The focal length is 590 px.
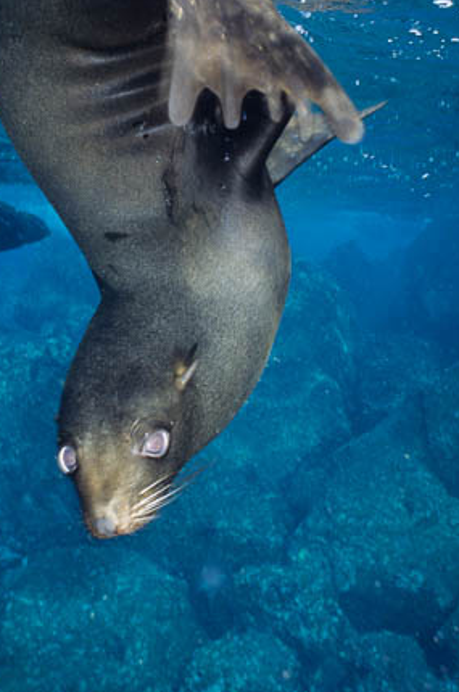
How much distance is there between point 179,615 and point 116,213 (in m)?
10.3

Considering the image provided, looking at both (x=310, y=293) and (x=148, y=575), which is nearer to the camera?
(x=148, y=575)

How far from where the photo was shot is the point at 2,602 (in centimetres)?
1101

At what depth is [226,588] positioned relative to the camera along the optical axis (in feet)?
39.3

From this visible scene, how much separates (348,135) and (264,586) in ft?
36.8

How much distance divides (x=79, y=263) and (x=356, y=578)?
17.5 m

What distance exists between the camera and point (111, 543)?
12828 mm

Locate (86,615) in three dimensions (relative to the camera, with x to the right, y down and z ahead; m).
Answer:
(-2.33, 4.24, 10.62)

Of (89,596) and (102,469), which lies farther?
(89,596)

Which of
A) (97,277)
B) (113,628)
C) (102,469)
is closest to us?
(102,469)

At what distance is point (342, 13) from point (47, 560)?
11014 millimetres

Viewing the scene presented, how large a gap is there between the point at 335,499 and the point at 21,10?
12.6 m

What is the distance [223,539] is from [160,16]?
38.7ft

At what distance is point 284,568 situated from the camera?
12.1m

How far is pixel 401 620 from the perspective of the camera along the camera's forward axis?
38.0 ft

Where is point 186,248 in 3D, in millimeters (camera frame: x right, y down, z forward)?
(-149, -346, 2002)

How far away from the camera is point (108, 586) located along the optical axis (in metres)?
11.2

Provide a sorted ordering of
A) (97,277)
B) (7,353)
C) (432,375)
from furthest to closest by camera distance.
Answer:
1. (432,375)
2. (7,353)
3. (97,277)

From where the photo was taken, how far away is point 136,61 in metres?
2.02

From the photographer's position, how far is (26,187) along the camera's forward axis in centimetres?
2929

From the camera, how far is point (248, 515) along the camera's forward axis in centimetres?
1329

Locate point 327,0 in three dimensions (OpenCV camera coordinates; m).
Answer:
(1.49, -5.23, 8.14)

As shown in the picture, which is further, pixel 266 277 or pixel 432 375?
pixel 432 375
